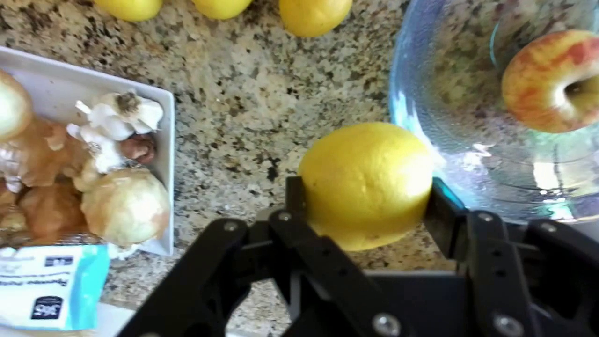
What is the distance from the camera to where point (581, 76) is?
0.262 metres

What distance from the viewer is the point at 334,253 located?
9.5cm

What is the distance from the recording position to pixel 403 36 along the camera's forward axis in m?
0.229

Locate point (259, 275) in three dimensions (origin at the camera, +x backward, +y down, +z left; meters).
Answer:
(-0.119, 0.037, 0.014)

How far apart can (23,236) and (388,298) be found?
1.583ft

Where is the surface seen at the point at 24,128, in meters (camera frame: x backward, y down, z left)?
(-0.372, -0.045, 0.300)

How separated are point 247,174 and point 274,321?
0.215 m

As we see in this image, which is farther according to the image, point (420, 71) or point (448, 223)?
point (420, 71)

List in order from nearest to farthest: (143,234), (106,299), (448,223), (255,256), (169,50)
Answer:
(255,256) < (448,223) < (169,50) < (143,234) < (106,299)

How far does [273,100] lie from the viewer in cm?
37.6

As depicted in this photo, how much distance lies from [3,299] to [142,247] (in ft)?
0.524

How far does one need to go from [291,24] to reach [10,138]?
0.326 metres

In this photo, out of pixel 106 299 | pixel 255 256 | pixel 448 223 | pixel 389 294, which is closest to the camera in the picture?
pixel 389 294

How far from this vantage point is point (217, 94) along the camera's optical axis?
0.377 metres

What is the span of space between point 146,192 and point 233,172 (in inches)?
4.13

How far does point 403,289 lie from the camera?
0.296ft

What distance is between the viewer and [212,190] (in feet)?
1.512

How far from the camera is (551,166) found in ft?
1.183

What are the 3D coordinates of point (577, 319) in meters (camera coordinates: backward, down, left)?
(-0.103, 0.045, -0.082)

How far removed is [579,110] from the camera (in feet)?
0.883

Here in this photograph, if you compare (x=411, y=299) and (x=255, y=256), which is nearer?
(x=411, y=299)

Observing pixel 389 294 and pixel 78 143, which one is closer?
pixel 389 294

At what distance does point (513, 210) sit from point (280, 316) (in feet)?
1.067
